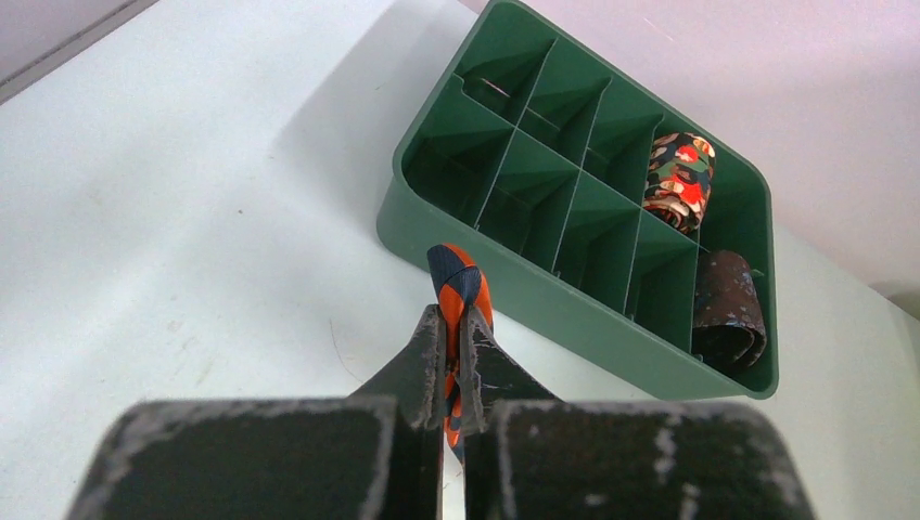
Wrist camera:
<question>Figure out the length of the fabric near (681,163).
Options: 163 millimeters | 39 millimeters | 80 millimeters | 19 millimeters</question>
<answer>80 millimeters</answer>
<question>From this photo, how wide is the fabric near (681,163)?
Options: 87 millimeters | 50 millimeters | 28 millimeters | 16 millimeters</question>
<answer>50 millimeters</answer>
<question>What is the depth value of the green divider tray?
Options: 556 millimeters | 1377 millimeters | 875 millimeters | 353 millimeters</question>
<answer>353 millimeters</answer>
